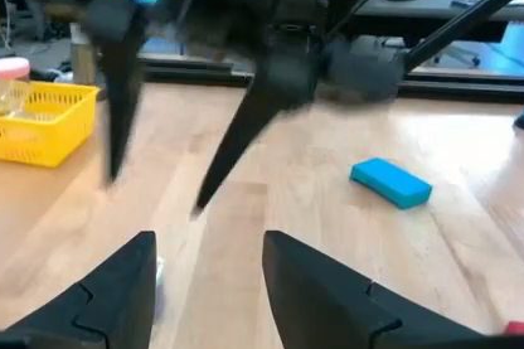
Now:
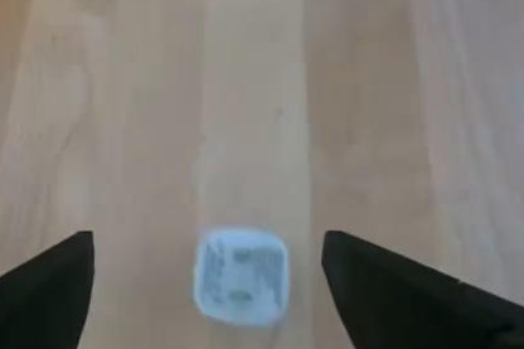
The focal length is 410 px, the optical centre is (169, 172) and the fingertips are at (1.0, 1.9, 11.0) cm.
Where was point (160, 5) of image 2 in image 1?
[138, 193]
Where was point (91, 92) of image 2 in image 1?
[88, 220]
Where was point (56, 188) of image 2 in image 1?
[51, 253]
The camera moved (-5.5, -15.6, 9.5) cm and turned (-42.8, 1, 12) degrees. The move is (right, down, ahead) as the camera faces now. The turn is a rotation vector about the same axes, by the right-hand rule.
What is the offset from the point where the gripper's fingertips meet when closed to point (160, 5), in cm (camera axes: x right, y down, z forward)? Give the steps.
Match in image 1: (138, 193)
Lens distortion: small
With the camera's turn undone = (138, 193) rotated by (42.8, -1, -12) degrees = (87, -157)
Disparity in y = -157 − 5 = -162 px
Pixels from centre = -157 − 172 = -329 px
Depth = (focal length × move down − pixels from centre × move ahead) / disparity = (410 × (-15.6) − (-329) × 9.5) / (-162) = (-6396 − (-3125.5)) / (-162) = -3270.5 / (-162) = 20.2 cm
Right of the camera = (x − centre x) × depth / focal length = (160 − 169) × 20.2 / 410 = -0.4 cm
Down from the camera = (y − centre y) × depth / focal length = (5 − 172) × 20.2 / 410 = -8.2 cm
Offset = (right, down, depth) − fingertips = (-0.4, -8.2, 20.2) − (1.0, 1.9, 11.0) = (-1.4, -10.1, 9.2) cm
Is that point where the fingertips would close? no
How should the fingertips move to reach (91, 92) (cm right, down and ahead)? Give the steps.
Match in image 1: (88, 220)
Lens distortion: small
With the camera's turn undone = (88, 220) rotated by (42.8, -1, -12) degrees = (39, -101)
Disparity in y = -101 − 92 = -193 px
Pixels from centre = -101 − 172 = -273 px
Depth = (focal length × move down − pixels from centre × move ahead) / disparity = (410 × (-15.6) − (-273) × 9.5) / (-193) = (-6396 − (-2593.5)) / (-193) = -3802.5 / (-193) = 19.7 cm
Right of the camera = (x − centre x) × depth / focal length = (91 − 169) × 19.7 / 410 = -3.7 cm
Down from the camera = (y − centre y) × depth / focal length = (92 − 172) × 19.7 / 410 = -3.8 cm
Offset = (right, down, depth) − fingertips = (-3.7, -3.8, 19.7) − (1.0, 1.9, 11.0) = (-4.7, -5.7, 8.7) cm
Is that point where the fingertips would close? no
